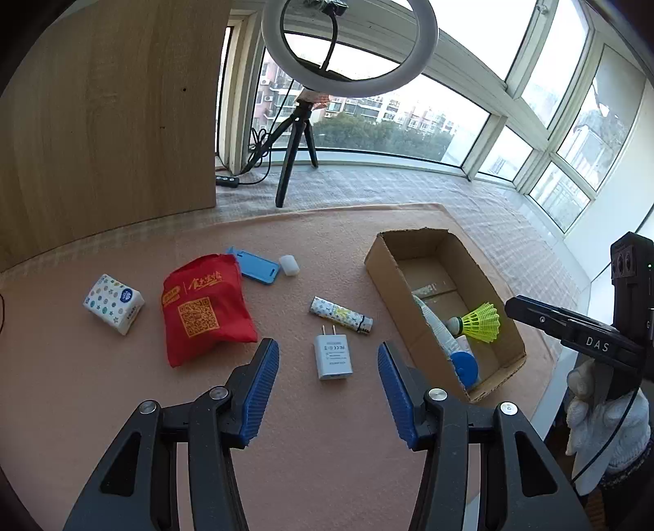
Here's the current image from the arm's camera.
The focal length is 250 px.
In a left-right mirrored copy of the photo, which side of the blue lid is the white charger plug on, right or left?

right

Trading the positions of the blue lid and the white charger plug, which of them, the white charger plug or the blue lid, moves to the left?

the blue lid

